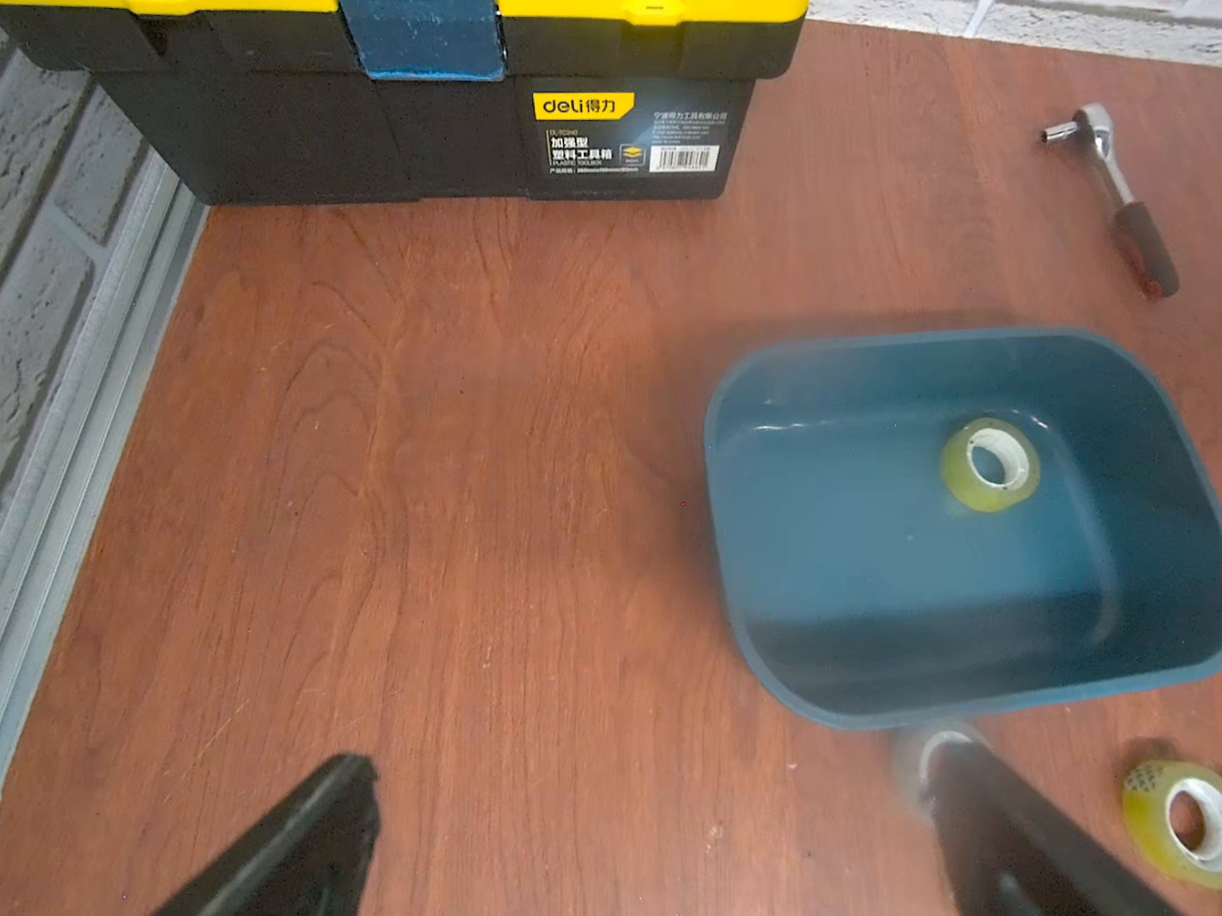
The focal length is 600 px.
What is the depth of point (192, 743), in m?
0.278
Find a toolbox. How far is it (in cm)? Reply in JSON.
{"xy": [339, 39], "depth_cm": 27.5}
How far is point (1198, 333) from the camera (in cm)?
41.2
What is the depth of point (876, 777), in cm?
29.4
